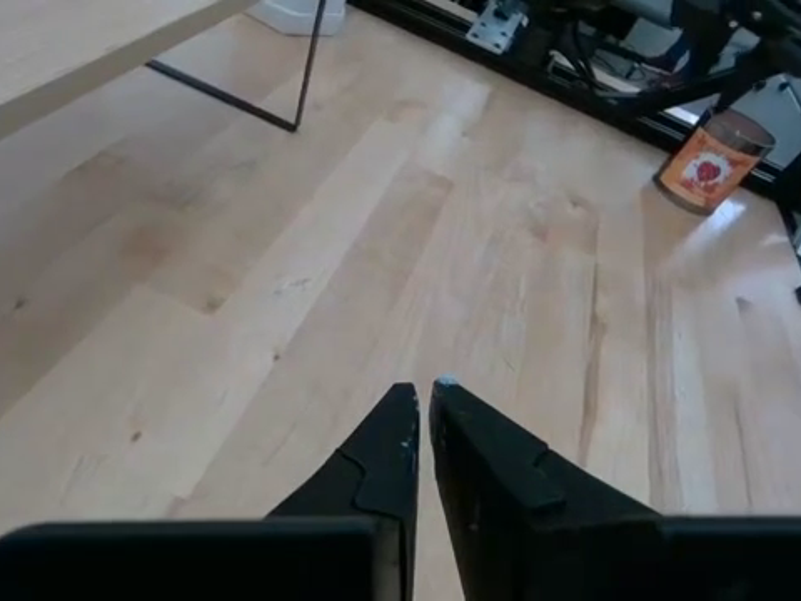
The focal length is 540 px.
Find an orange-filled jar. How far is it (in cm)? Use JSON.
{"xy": [705, 172], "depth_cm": 56.3}
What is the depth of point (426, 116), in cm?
55.9
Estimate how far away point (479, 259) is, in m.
0.427
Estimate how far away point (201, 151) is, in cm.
41.7
